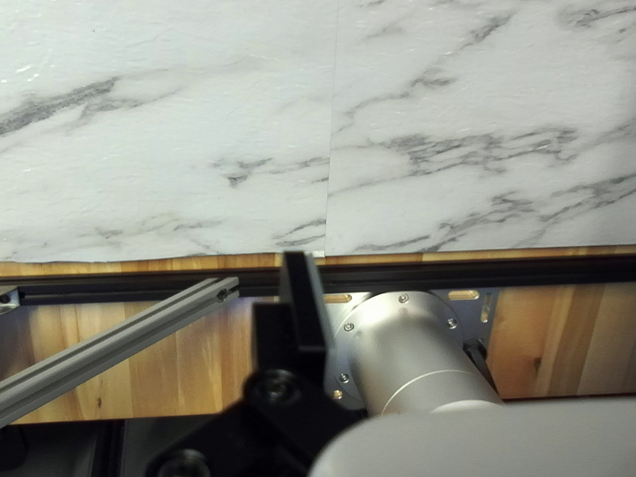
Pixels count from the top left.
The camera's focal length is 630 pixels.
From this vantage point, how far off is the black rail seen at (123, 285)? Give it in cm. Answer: The depth is 52.0 cm.
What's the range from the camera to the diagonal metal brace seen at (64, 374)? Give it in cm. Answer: Roughly 39.1 cm.
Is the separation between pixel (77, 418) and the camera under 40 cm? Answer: No.
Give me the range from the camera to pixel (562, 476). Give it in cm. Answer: It's 7.2 cm away.
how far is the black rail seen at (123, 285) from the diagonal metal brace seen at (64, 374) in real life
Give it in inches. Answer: ~5.4 in
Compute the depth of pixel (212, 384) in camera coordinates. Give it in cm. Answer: Roughly 59.3 cm from the viewpoint.
